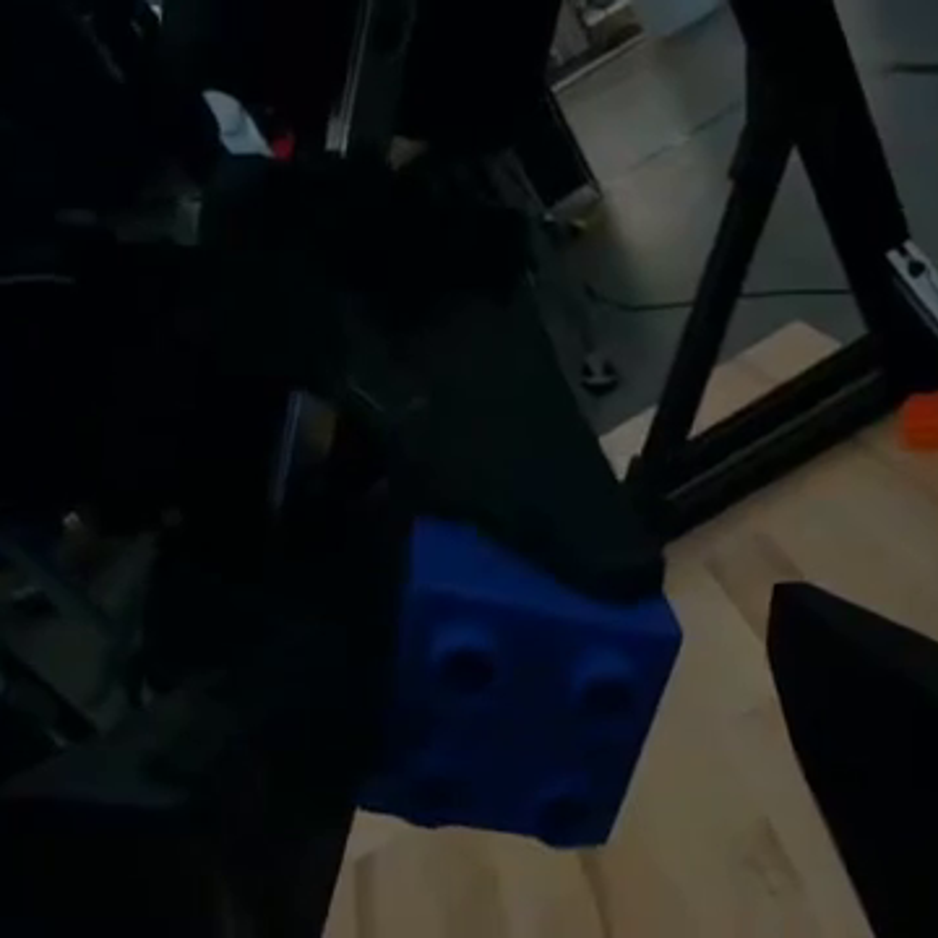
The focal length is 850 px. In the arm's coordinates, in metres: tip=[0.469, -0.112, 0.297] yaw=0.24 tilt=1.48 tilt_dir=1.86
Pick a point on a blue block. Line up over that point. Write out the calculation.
Blue block: pixel (514, 691)
Spot straight below the gripper: (597, 623)
Offset right in the image ~ -0.009 m
Offset up in the image ~ -0.016 m
Image right, in the arm's axes = (cos(yaw), sin(yaw)) = (cos(0.24), sin(0.24)) = (0.971, 0.238)
Image up, in the arm's axes = (-sin(yaw), cos(yaw)) = (-0.238, 0.971)
Move = offset right * image right + offset up * image up = -0.009 * (0.971, 0.238) + (-0.016) * (-0.238, 0.971) = (-0.005, -0.018) m
New position = tip + move = (0.469, -0.112) + (-0.005, -0.018) = (0.464, -0.130) m
Distance to move = sqrt((-0.005)**2 + (-0.018)**2) = 0.019 m
Lined up before the move (within 0.02 m)? 0.019 < 0.02, so yes
